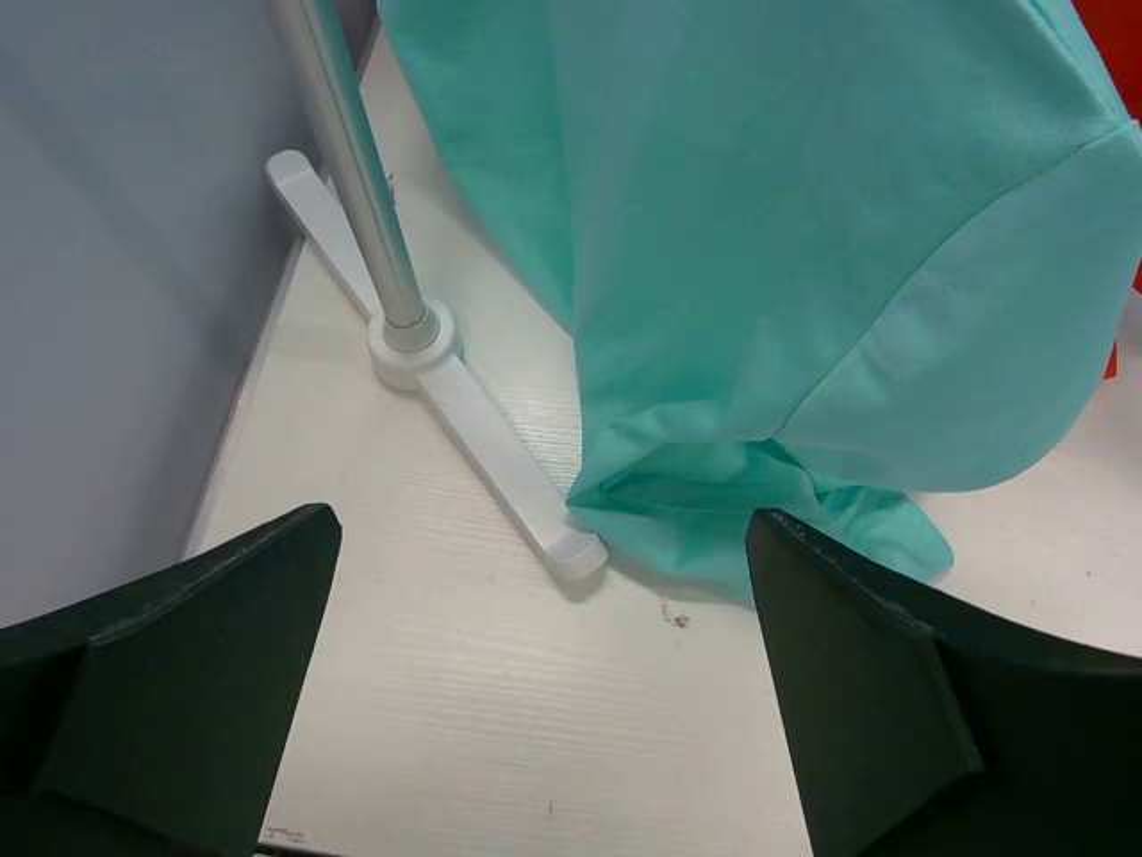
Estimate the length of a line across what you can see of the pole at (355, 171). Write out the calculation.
True size ≈ 2.2 cm
Edge pixels: (335, 178), (380, 163)
Apparent size = sqrt((380 - 335)^2 + (178 - 163)^2) = 47 px
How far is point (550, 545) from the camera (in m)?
0.389
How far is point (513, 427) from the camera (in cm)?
44.1
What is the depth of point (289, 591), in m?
0.121
